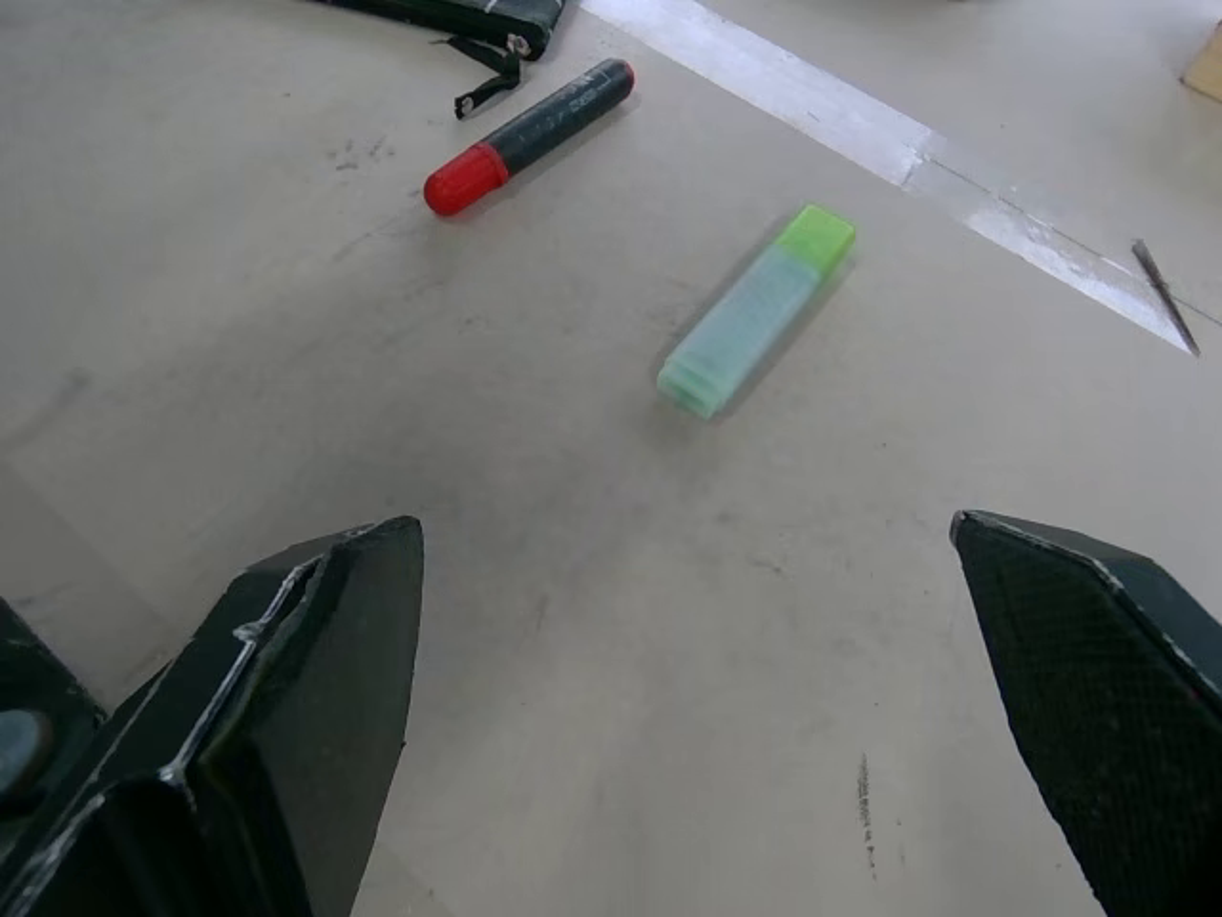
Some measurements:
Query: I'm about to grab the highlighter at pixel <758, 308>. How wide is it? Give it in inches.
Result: 0.9
